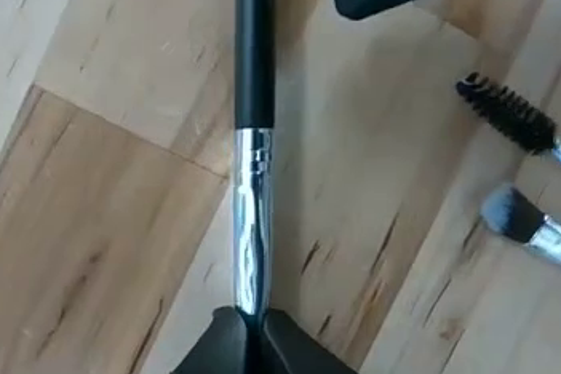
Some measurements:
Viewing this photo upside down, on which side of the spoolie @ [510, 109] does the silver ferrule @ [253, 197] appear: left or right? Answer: right
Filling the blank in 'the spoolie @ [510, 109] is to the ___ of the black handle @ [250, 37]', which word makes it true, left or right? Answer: right
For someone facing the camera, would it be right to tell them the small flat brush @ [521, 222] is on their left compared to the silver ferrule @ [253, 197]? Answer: yes
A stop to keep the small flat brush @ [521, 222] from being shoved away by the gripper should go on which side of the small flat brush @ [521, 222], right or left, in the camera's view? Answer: right
